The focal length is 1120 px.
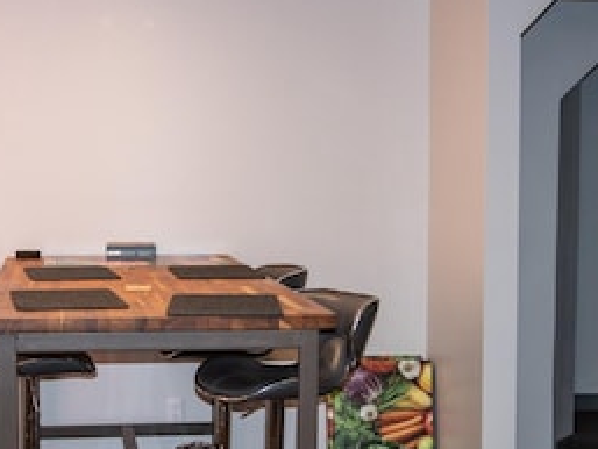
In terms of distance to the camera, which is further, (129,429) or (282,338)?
(129,429)

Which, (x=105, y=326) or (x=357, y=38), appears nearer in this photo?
(x=105, y=326)

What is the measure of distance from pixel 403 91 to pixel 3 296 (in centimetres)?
251

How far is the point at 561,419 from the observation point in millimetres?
5699

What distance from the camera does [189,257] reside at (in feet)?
16.5

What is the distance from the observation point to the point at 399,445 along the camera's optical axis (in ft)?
16.5

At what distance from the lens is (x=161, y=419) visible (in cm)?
510

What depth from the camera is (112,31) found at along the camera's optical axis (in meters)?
5.00

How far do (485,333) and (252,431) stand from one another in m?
1.31

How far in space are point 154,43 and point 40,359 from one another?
166 centimetres

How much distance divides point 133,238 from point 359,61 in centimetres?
132

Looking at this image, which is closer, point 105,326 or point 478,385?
point 105,326

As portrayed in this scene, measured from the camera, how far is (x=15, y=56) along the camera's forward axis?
494 cm

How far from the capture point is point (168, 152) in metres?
5.07

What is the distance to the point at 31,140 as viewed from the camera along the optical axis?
16.3 ft

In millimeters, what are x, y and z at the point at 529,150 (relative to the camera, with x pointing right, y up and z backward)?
(1085, 353, -5376)

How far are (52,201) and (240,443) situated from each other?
1426 mm

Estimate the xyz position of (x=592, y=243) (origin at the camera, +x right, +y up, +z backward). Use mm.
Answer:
(1733, -110, -6769)

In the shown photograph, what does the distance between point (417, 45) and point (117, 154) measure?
148 centimetres

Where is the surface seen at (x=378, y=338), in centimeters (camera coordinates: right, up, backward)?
(37, -53, -527)

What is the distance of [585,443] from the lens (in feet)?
19.8
